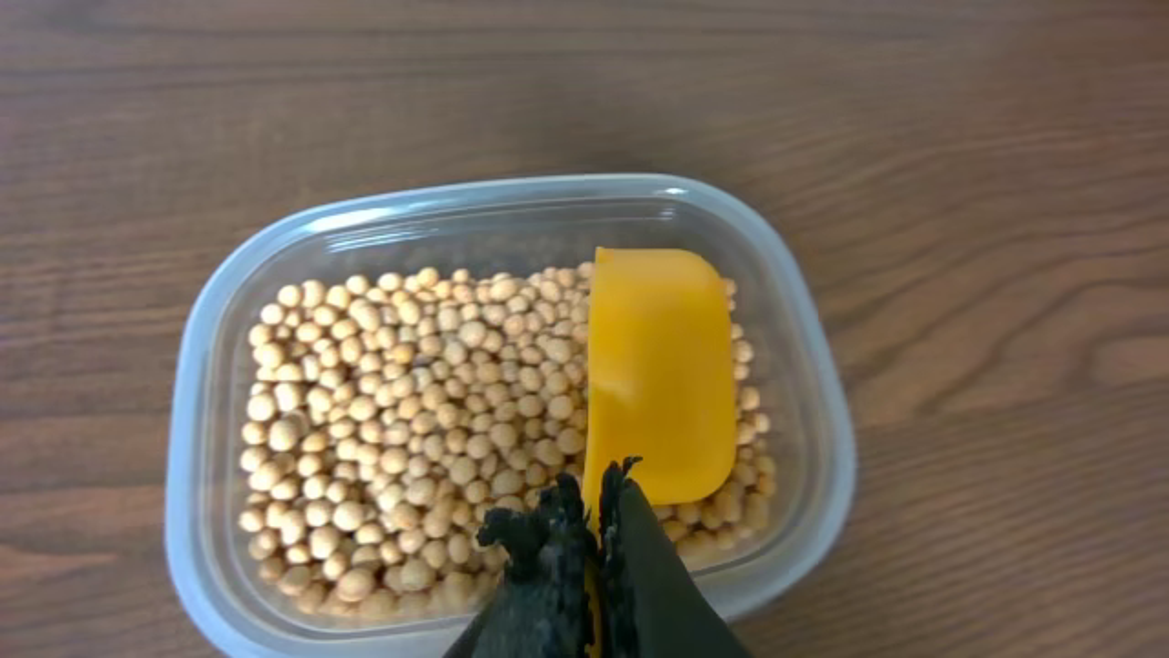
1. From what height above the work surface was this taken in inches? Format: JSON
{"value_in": 8.3}
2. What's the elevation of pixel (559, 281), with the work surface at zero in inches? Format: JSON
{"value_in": 1.9}
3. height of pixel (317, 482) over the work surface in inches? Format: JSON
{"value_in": 2.4}
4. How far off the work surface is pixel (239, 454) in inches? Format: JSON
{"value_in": 2.5}
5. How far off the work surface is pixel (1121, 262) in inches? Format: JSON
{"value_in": 0.0}
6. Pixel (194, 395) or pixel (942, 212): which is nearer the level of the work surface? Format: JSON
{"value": "pixel (942, 212)"}
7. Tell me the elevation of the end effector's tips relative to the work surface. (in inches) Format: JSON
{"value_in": 4.4}
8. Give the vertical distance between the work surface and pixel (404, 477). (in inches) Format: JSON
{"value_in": 2.2}
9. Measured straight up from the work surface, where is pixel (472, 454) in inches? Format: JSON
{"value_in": 2.3}
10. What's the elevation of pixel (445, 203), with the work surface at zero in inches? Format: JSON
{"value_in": 2.9}
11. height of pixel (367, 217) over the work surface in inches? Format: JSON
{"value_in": 2.9}
